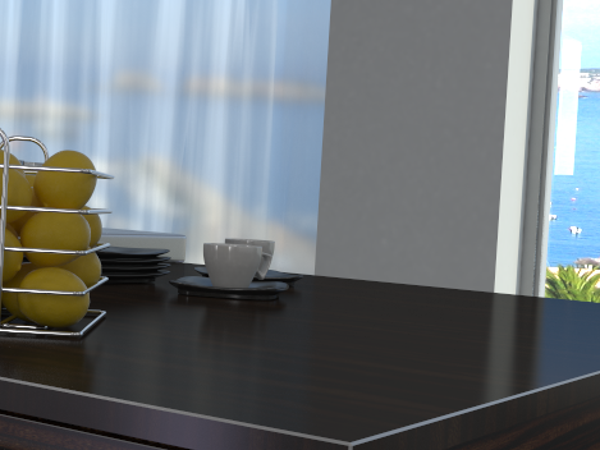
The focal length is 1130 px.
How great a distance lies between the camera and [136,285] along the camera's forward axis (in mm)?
1554

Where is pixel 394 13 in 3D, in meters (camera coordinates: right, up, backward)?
(0.36, 0.80, -4.32)

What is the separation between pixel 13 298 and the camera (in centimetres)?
99

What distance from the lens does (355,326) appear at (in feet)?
3.88

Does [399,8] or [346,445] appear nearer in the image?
[346,445]

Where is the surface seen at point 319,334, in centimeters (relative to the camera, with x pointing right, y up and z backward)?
(2, -10, -109)

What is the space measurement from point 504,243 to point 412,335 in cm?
308

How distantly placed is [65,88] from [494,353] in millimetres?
4488

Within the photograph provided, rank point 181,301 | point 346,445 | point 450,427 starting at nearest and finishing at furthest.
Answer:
point 346,445, point 450,427, point 181,301

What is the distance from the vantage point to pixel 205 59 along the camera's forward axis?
4896 millimetres

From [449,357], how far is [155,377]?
1.02ft

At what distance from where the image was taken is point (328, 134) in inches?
176

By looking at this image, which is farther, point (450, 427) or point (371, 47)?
point (371, 47)

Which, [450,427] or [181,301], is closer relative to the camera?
[450,427]

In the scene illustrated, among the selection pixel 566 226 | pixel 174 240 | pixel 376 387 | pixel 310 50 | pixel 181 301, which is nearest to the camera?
pixel 376 387

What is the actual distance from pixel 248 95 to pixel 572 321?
344cm

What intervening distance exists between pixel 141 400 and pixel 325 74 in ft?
13.1

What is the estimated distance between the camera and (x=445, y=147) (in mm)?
4198

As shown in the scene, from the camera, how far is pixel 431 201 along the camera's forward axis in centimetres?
423

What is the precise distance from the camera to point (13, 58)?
544cm

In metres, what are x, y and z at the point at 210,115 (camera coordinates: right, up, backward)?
(-0.39, 0.47, -4.90)

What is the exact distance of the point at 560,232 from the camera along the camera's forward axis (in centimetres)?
425

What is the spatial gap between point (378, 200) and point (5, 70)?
7.29ft
